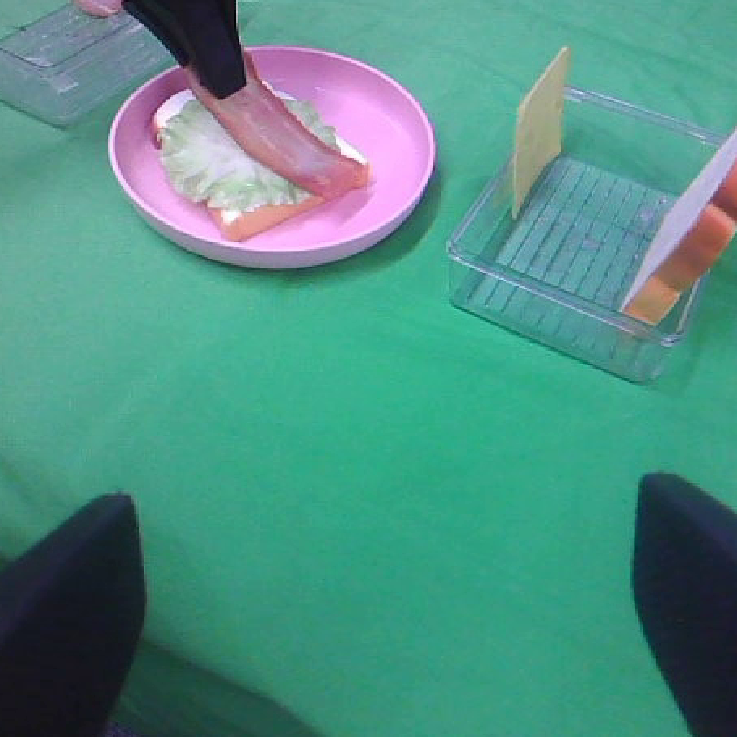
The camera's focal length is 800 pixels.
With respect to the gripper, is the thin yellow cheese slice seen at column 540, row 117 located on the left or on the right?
Right, judging by the image.
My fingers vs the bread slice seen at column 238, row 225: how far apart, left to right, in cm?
Roughly 7.4 centimetres left for the bread slice seen at column 238, row 225.
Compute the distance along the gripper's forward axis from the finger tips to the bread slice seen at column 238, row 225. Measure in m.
Still 0.371 metres.
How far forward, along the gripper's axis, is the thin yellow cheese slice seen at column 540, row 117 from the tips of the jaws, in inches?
16.8 inches along the approach axis.
